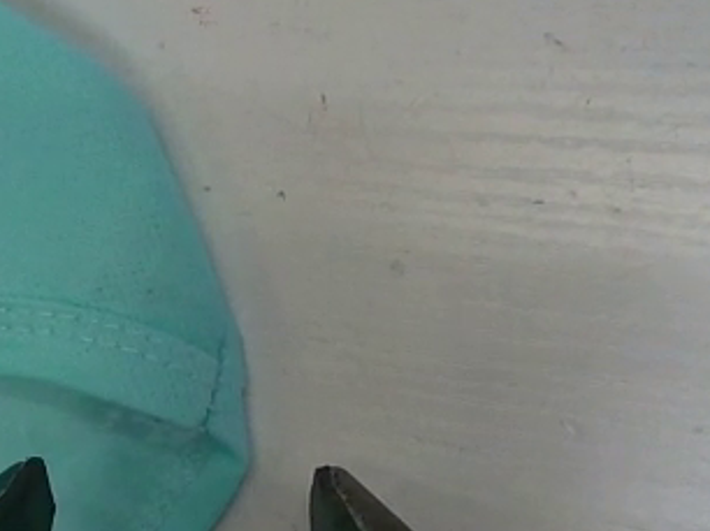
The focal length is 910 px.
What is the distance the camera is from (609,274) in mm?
152

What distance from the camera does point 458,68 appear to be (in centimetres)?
15.8

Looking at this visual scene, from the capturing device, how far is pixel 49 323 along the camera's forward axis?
150 mm

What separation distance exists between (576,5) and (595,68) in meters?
0.010

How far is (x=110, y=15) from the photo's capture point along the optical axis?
0.171 metres

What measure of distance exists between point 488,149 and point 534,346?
3.3 cm

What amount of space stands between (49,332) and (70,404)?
0.020 meters

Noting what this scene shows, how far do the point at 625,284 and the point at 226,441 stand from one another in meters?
0.071

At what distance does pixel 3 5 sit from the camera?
0.524 ft

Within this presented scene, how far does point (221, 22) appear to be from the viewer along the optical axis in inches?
6.56

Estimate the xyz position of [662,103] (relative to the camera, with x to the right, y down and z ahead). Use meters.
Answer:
(0.046, -0.024, 0.151)

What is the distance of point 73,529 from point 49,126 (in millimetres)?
76

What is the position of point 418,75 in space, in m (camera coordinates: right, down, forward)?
(0.010, -0.031, 0.159)

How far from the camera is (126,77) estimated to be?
0.559ft

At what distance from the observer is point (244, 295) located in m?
0.164

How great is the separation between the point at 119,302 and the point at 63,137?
0.031m

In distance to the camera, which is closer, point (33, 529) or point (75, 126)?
point (33, 529)

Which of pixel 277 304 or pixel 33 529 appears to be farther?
pixel 277 304

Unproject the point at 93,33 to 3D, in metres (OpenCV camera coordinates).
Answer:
(-0.049, -0.043, 0.172)

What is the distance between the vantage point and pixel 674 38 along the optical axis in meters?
0.151
